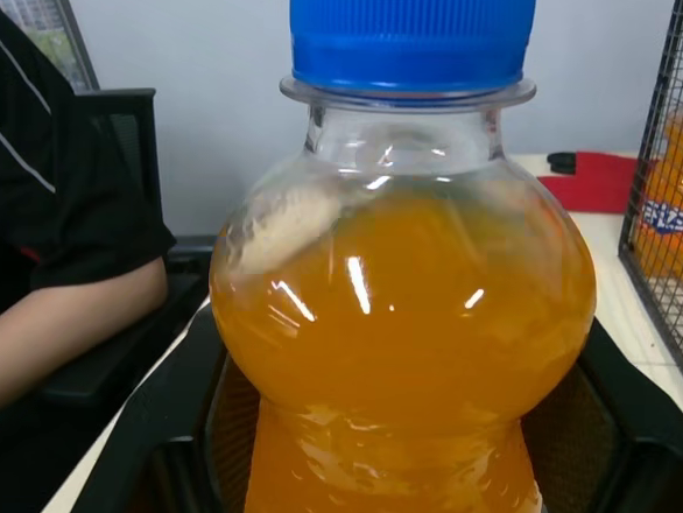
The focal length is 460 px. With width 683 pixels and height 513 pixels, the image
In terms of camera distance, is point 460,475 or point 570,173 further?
point 570,173

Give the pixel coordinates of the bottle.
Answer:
(403, 325)

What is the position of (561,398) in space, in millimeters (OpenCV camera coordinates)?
(34, 22, 70)

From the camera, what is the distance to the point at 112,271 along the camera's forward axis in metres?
0.434

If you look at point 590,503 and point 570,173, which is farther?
point 570,173

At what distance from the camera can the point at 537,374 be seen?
0.198ft

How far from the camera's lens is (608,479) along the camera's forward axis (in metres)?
0.061

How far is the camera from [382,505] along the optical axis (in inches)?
2.85

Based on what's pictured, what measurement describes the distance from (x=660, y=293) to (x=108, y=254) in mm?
473

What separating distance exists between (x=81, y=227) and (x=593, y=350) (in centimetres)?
43.9

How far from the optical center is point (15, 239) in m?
0.399

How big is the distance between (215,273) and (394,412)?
0.032 meters

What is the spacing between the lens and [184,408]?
6.1cm

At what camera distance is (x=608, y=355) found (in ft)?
0.235

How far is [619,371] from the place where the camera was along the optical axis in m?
0.069

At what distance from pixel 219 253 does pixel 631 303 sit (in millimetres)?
370

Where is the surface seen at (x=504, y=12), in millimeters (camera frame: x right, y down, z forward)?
(19, -29, 53)

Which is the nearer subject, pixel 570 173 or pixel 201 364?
pixel 201 364
